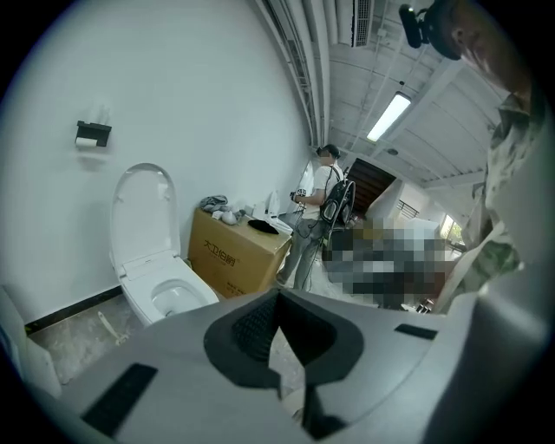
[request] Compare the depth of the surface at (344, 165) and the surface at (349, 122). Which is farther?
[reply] the surface at (344, 165)
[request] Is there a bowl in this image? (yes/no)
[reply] yes
